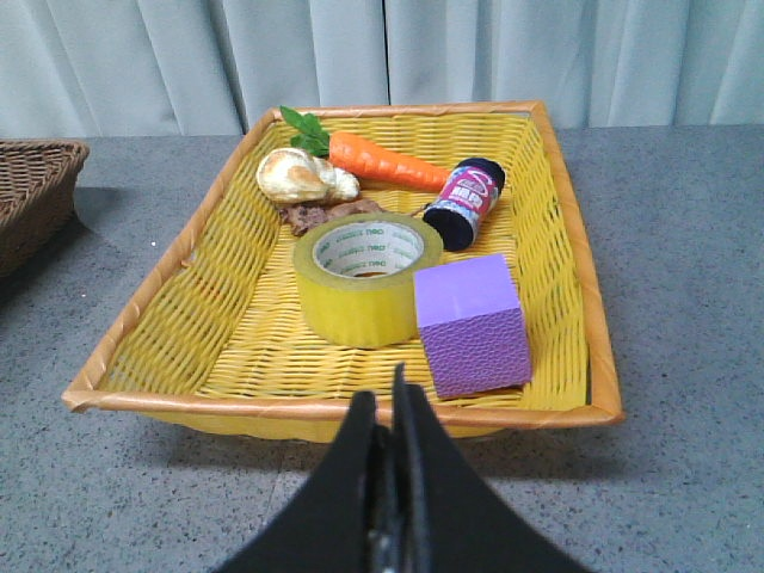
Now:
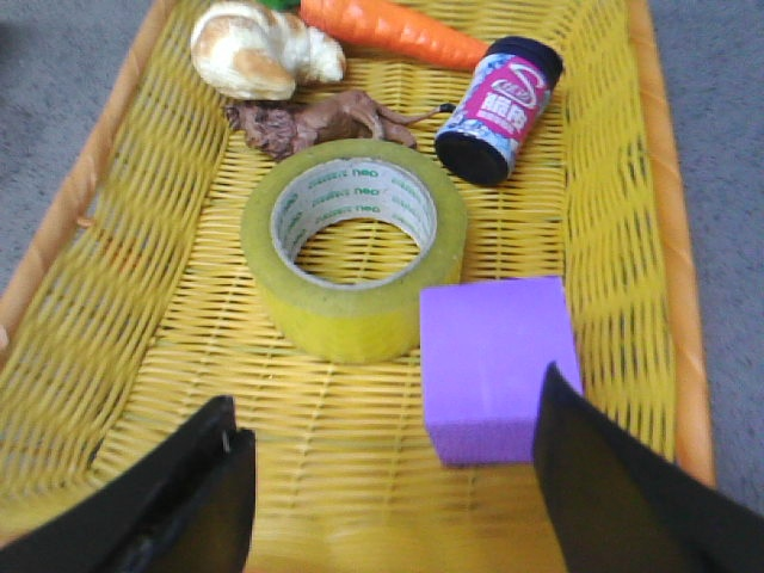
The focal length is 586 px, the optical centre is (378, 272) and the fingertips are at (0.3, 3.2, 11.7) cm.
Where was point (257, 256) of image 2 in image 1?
[304, 267]
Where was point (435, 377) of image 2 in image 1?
[425, 306]
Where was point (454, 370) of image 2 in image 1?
[436, 301]
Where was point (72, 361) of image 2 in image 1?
[175, 339]
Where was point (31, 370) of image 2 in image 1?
[150, 336]
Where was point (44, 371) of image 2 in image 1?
[158, 340]
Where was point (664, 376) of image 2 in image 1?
[577, 305]
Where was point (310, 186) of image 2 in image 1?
[338, 240]
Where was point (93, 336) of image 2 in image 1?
[188, 329]
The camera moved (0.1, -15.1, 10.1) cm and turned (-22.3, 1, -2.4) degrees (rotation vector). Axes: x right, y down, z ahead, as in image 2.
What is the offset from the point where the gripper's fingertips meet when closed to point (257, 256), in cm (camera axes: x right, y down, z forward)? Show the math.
Same point in image 1: (304, 267)
Lens distortion: small
Without the rotation = (304, 267) rotated by (22.3, -1, 2.4) degrees = (292, 22)
Shift in y = 22 - 256 = -234 px
Pixels from centre = 22 - 272 = -250 px
Depth = (focal length · move down - pixels from centre · move ahead) / shift = (586 · (-15.1) - (-250) · 10.1) / (-234) = (-8848.6 - (-2525)) / (-234) = -6323.6 / (-234) = 27.0 cm
Right of the camera = (x - centre x) · depth / focal length = (257 - 378) · 27.0 / 586 = -5.6 cm
Down from the camera = (y - centre y) · depth / focal length = (256 - 272) · 27.0 / 586 = -0.7 cm
From the fingertips = (right, down, depth) - fingertips = (-5.6, -0.7, 27.0) - (0.3, 3.2, 11.7) = (-5.9, -3.9, 15.3) cm
Between the fingers? no
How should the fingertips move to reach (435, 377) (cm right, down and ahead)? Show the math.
Same point in image 1: (425, 306)
Lens distortion: small
Without the rotation = (425, 306) rotated by (22.3, -1, 2.4) degrees = (420, 73)
Shift in y = 73 - 377 = -304 px
Pixels from centre = 73 - 272 = -199 px
Depth = (focal length · move down - pixels from centre · move ahead) / shift = (586 · (-15.1) - (-199) · 10.1) / (-304) = (-8848.6 - (-2009.9)) / (-304) = -6838.7 / (-304) = 22.5 cm
Right of the camera = (x - centre x) · depth / focal length = (435 - 378) · 22.5 / 586 = 2.2 cm
Down from the camera = (y - centre y) · depth / focal length = (377 - 272) · 22.5 / 586 = 4.0 cm
From the fingertips = (right, down, depth) - fingertips = (2.2, 4.0, 22.5) - (0.3, 3.2, 11.7) = (1.9, 0.8, 10.8) cm
Between the fingers? no
